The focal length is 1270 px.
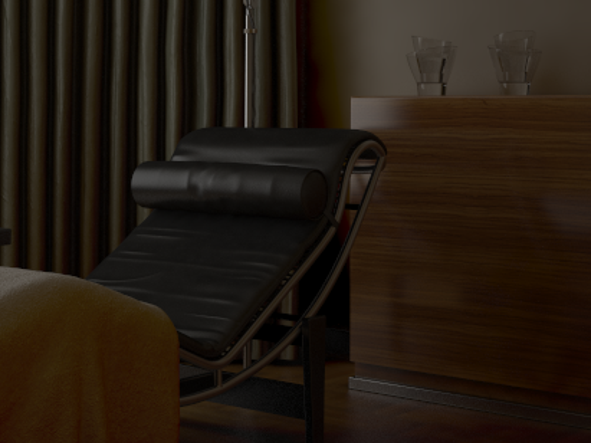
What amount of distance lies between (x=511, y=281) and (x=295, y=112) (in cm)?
101

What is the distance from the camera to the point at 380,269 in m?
3.95

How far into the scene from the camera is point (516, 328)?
147 inches

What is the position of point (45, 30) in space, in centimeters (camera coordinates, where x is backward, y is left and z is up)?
(-418, 84, 64)

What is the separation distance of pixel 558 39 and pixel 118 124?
57.2 inches

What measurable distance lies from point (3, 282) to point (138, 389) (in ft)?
1.25

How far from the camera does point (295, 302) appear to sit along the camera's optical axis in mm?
4359

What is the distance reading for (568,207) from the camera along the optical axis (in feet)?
11.9

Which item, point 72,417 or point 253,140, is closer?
point 72,417

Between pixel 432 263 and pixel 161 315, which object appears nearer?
pixel 161 315

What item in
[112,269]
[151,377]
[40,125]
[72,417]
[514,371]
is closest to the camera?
[72,417]

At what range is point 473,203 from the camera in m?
3.77

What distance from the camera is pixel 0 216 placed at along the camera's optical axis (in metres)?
4.19

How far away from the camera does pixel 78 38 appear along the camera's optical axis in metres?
4.29

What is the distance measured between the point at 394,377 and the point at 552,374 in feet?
1.67

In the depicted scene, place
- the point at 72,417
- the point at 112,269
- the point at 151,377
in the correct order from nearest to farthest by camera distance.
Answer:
the point at 72,417, the point at 151,377, the point at 112,269

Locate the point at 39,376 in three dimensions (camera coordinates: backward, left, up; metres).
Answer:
(-2.39, 0.48, -0.29)

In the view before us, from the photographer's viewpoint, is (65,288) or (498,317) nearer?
(65,288)

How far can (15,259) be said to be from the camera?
4189mm

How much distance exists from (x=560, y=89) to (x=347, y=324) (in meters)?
1.11

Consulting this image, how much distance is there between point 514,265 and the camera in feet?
12.2

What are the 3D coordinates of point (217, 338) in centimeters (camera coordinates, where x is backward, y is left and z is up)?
(-294, 18, -26)

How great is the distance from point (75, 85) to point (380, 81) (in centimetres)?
105
